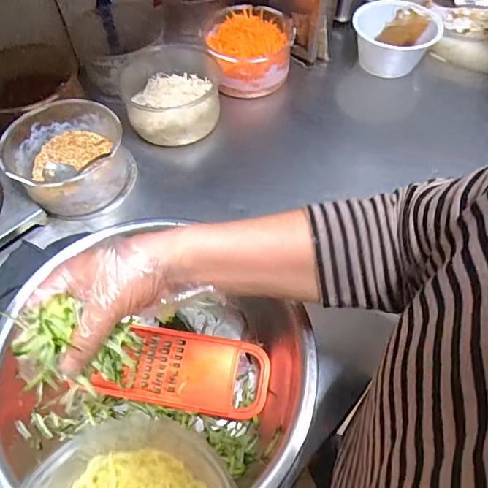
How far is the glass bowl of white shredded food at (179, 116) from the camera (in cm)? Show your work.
Endpoints: (170, 43), (170, 147)
True size ≈ 18.3 cm
Size in the image = 147 − 43 = 104 px
Focal length ≈ 430 px
Depth = focal length × true size / size in the image = 430 × 18.3 / 104 = 75.7 cm
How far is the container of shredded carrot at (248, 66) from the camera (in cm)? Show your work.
Endpoints: (249, 4), (249, 99)
True size ≈ 18.1 cm
Size in the image = 99 − 4 = 95 px
Depth = focal length × true size / size in the image = 430 × 18.1 / 95 = 81.9 cm
